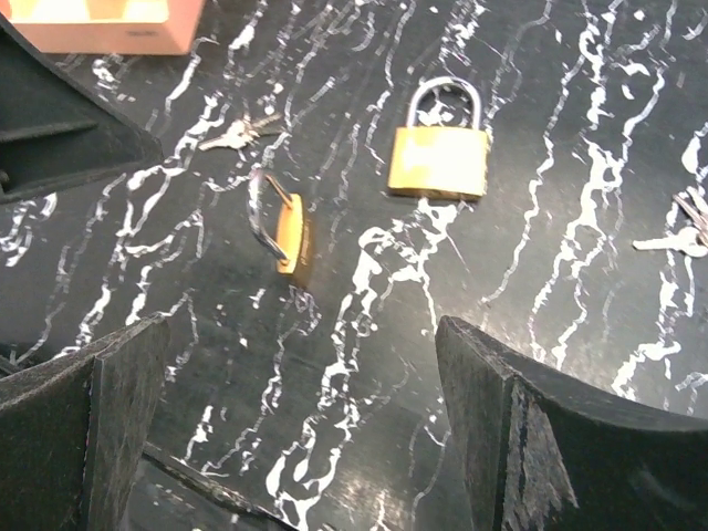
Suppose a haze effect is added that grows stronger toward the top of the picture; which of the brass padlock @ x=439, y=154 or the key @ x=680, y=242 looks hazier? the brass padlock
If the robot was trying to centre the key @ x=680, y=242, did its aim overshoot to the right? no
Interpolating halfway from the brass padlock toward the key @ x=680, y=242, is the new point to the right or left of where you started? right
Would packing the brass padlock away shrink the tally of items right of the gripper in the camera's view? yes
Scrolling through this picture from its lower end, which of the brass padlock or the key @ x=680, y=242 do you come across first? the key
